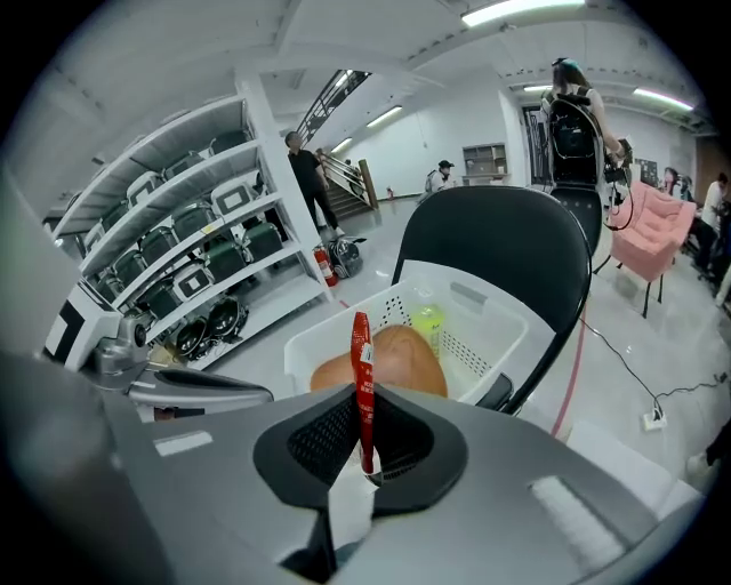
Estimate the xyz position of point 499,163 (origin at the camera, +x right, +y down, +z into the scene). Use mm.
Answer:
(2453, -2457, 2202)

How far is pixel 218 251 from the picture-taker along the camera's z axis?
102.1cm

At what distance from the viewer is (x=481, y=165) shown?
2468mm

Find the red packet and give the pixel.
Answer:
[361, 350]

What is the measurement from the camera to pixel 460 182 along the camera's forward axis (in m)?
2.790

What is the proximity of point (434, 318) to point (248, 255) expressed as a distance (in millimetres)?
1376

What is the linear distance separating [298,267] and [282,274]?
0.223 metres

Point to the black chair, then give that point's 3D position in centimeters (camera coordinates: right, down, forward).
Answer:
(515, 234), at (25.4, -10.7, 22.8)

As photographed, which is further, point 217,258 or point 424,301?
point 217,258

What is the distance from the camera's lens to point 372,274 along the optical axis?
5.914 feet

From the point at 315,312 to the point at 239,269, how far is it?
0.735 meters

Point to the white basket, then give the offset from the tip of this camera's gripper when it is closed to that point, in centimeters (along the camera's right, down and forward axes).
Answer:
[503, 337], offset (23.7, 1.3, 13.4)

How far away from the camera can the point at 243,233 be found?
1.102 m

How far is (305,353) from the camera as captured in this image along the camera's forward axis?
341 mm

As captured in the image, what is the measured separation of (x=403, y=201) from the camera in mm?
4331

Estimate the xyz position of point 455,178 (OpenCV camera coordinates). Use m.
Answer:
(1.661, -2.215, 2.619)

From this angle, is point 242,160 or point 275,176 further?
point 275,176

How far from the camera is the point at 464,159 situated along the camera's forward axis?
266.0 cm

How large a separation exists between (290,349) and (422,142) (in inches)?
194.07

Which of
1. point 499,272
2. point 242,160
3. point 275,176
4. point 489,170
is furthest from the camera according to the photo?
point 489,170
